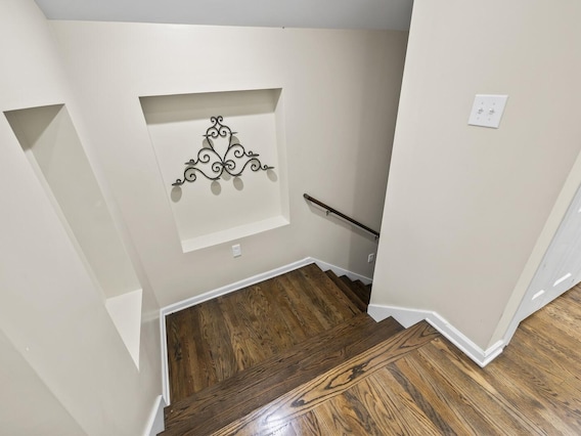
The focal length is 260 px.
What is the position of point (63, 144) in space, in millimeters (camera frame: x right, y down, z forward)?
(-1045, -337, 1193)

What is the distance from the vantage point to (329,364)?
164cm

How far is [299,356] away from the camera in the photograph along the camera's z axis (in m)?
1.76

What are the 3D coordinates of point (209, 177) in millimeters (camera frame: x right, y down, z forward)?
(-628, -312, 2011)

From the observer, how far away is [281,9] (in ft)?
5.06

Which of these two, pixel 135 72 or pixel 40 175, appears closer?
pixel 40 175

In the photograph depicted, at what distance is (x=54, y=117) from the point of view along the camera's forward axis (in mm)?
1149

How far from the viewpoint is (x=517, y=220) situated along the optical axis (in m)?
1.04

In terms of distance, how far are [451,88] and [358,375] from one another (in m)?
1.35

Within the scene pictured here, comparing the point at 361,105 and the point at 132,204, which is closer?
the point at 132,204

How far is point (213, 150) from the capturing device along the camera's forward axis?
6.39ft

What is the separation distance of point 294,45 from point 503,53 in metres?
1.26

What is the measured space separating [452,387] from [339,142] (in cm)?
182

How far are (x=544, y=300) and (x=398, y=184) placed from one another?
108 cm

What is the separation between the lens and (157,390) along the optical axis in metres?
1.50

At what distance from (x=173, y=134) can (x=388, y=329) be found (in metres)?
1.98

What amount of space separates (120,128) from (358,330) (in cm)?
202

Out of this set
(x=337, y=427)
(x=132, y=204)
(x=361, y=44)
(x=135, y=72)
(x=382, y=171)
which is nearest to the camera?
(x=337, y=427)

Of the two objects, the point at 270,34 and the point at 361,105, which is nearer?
the point at 270,34

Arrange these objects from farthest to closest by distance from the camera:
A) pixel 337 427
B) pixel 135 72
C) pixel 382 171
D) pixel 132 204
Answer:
1. pixel 382 171
2. pixel 132 204
3. pixel 135 72
4. pixel 337 427

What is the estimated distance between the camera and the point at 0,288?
21.6 inches

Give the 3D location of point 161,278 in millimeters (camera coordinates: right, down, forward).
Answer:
(-1011, 474, 2033)

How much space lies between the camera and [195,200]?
2.04 m
